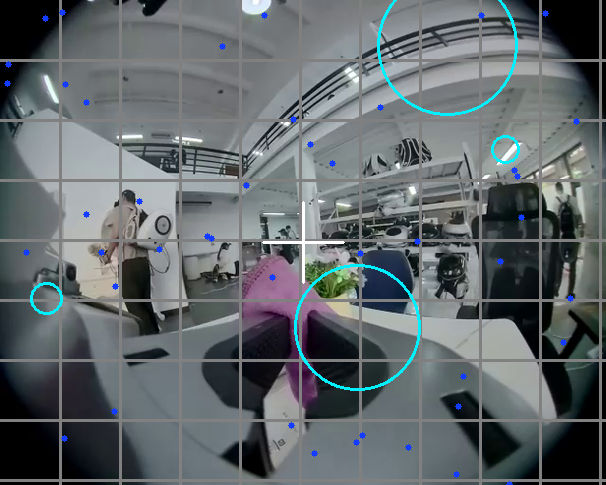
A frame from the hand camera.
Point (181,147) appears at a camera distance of 3.0 m.
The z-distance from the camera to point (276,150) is 2.5 m.
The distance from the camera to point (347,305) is 0.3 m.
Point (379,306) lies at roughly 0.9 m from the camera.
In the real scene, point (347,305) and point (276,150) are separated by 2.9 m, point to point.
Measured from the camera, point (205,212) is 4.2 m away.
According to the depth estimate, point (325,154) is 2.6 m from the camera.
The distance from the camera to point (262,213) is 5.6 m.
